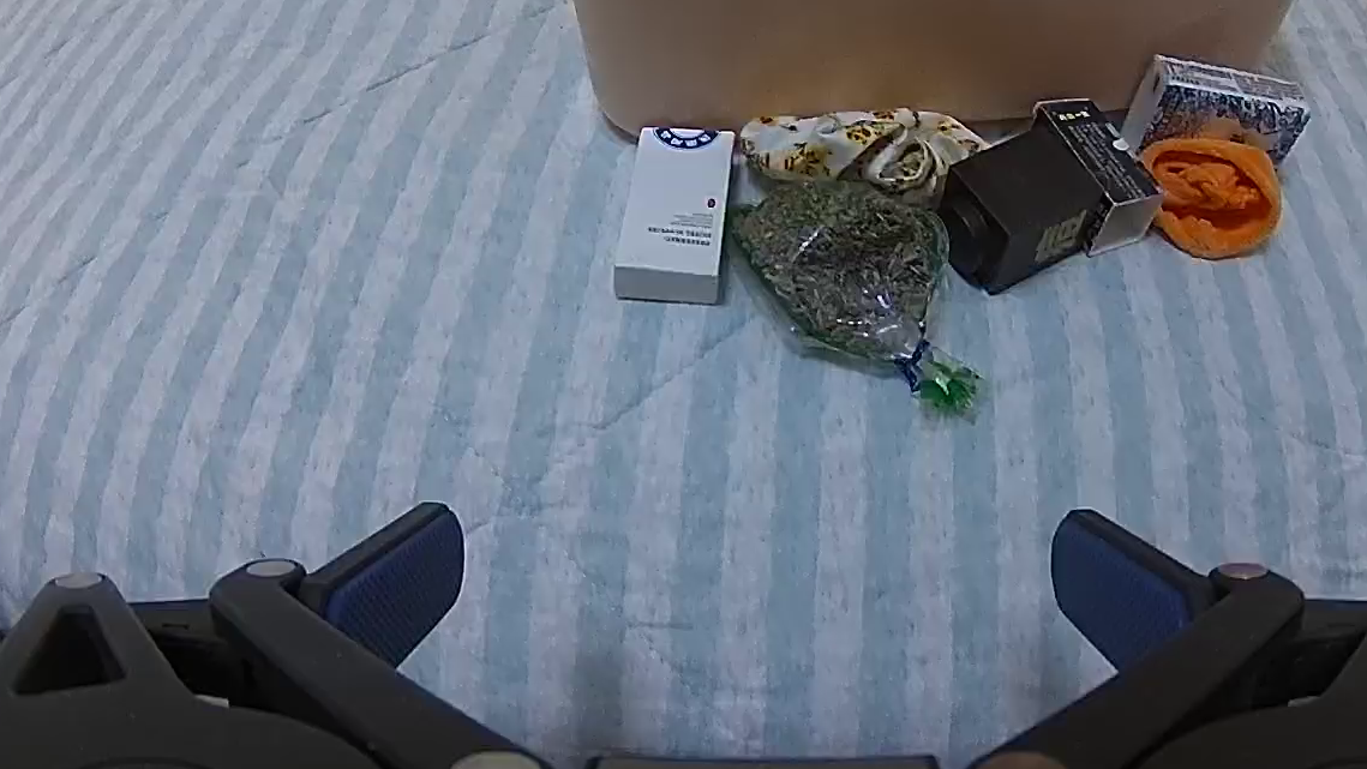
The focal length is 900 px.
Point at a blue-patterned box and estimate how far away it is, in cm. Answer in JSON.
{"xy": [1182, 98], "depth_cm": 28.3}
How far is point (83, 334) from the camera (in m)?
0.248
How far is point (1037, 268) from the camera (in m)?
0.282
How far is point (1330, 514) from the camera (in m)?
0.236
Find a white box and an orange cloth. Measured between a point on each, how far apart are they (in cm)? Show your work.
White box: pixel (683, 168), depth ~ 28.2 cm
Orange cloth: pixel (1216, 185), depth ~ 28.3 cm
Difference across the image ~ 18.4 cm
Depth difference = 28.3 - 28.2 = 0.1 cm
Total distance = sqrt(difference across the image**2 + depth difference**2) = sqrt(18.4**2 + 0.1**2) = 18.4 cm
